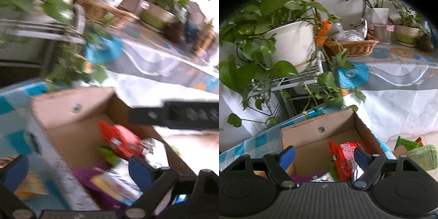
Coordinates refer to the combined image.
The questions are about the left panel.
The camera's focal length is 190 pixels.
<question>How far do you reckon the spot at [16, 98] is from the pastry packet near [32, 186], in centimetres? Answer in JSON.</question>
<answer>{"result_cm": 23.9}</answer>
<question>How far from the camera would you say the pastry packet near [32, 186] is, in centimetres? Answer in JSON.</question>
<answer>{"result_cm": 20.8}</answer>
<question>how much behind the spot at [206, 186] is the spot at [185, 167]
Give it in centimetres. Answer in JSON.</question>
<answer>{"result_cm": 23.9}</answer>
